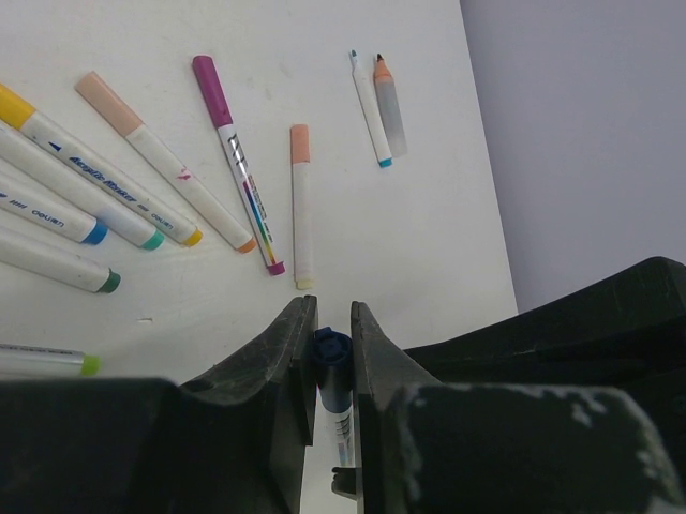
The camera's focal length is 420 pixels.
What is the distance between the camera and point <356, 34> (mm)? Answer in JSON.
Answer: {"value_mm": 403}
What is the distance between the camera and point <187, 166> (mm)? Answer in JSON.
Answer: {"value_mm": 241}
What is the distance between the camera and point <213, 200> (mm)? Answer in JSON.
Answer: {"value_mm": 242}
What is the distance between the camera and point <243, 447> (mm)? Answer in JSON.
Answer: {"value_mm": 54}
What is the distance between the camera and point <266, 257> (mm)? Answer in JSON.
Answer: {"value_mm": 275}
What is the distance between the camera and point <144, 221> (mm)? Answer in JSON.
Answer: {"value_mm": 207}
